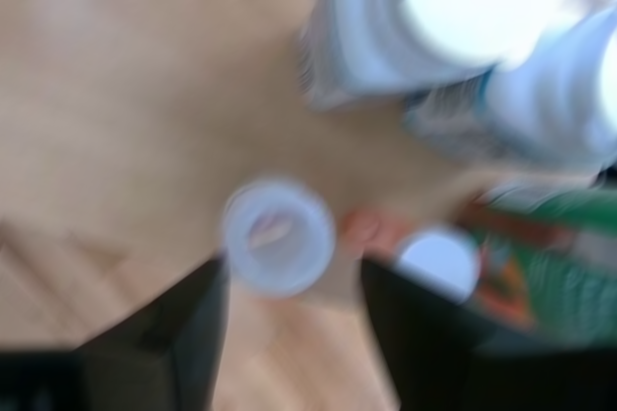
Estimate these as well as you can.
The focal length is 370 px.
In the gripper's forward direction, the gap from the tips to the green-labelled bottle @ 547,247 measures 0.6 in.
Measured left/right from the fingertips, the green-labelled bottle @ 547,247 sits 3.4 in right.
